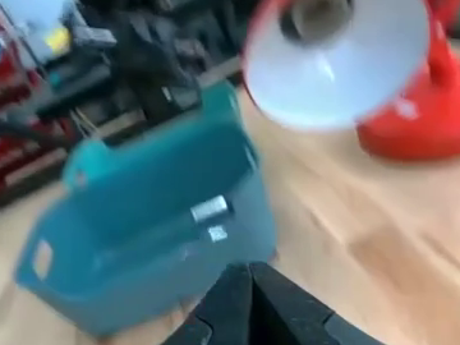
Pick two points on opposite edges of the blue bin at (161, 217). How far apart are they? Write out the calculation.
Real size ~ 19.5 cm
Edges: (17, 274), (258, 169)
Apparent size = sqrt((258 - 17)**2 + (274 - 169)**2) = 263 px
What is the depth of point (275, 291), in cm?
8.5
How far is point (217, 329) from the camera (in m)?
0.069
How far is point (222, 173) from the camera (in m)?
0.414
